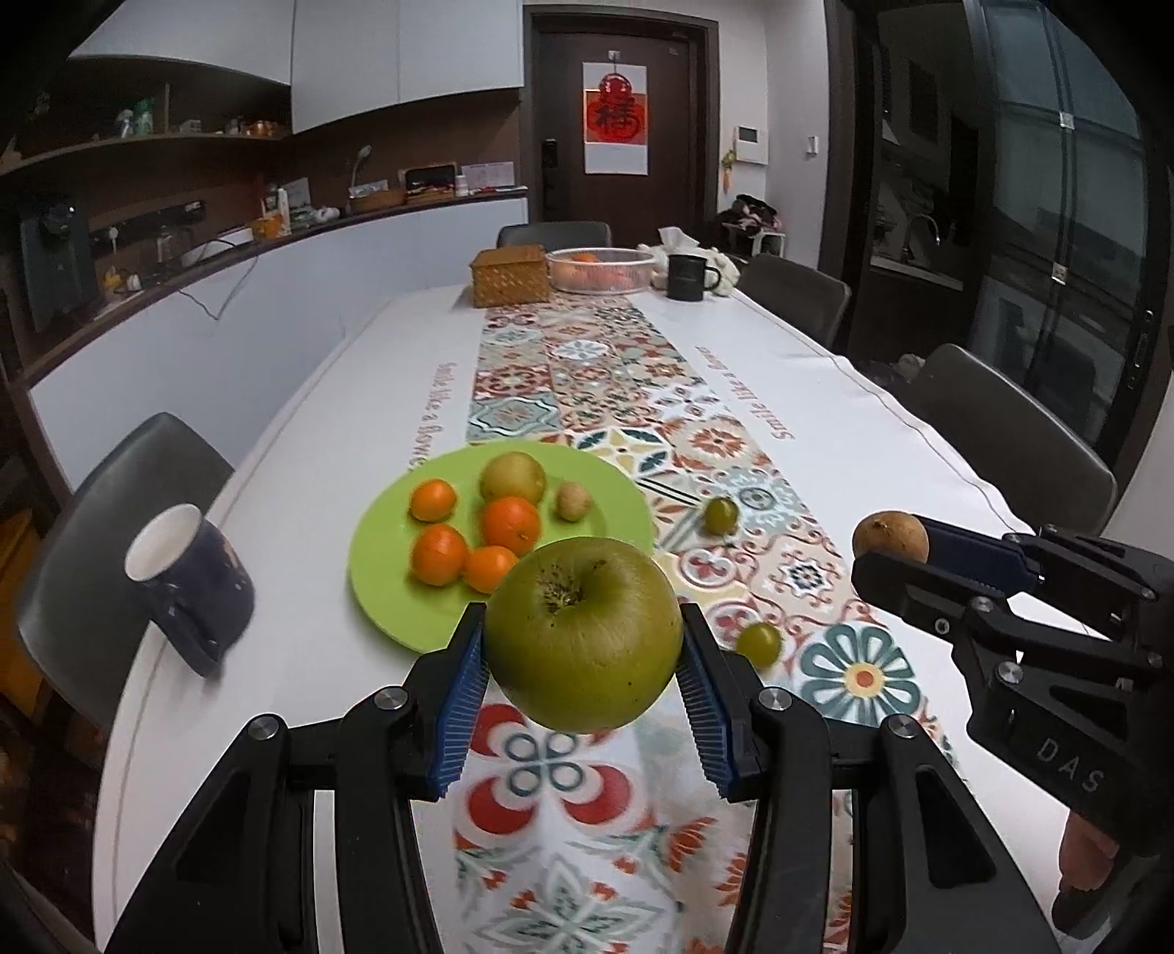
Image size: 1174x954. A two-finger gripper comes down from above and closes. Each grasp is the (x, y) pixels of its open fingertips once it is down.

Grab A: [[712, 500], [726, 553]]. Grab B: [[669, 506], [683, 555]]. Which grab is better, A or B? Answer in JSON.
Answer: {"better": "A", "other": "misses"}

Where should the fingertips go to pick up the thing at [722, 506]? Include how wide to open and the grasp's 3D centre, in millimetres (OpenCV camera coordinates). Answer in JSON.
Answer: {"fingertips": [[682, 524], [756, 528]], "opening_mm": 59, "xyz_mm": [105, 21, 332]}

